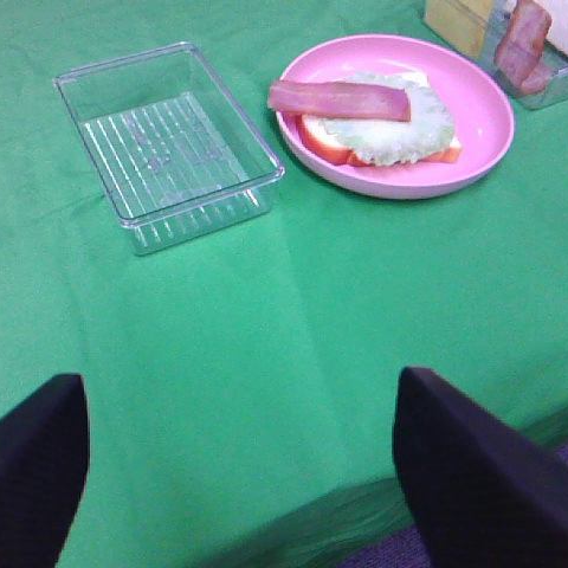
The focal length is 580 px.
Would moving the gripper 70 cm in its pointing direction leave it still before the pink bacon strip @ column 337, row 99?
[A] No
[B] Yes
A
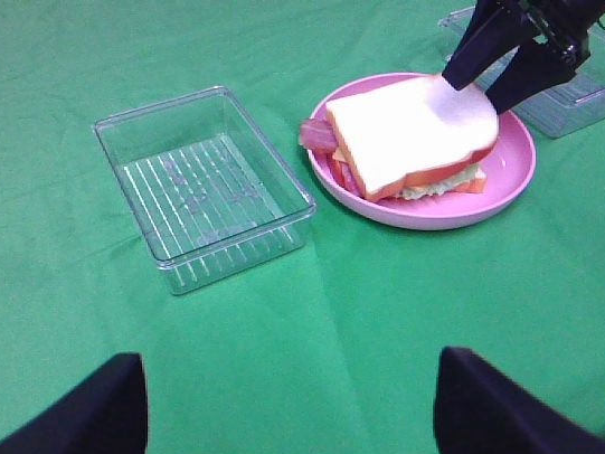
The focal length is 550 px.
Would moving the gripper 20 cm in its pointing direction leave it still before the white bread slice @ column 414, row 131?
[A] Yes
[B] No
A
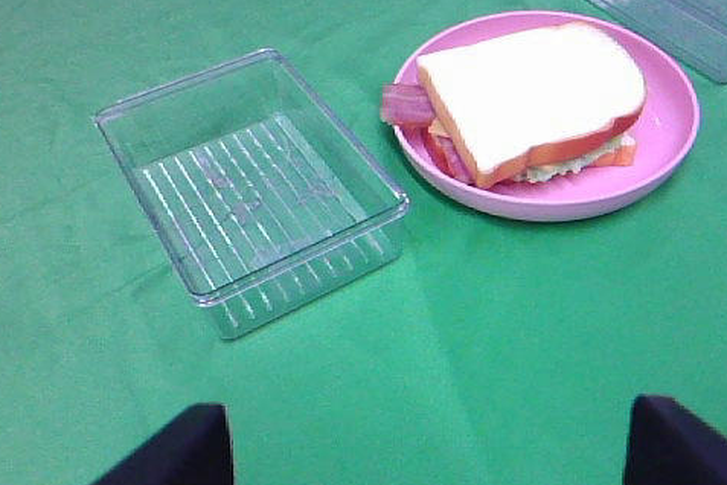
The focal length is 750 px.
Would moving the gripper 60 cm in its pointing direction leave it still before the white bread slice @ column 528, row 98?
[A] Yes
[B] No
B
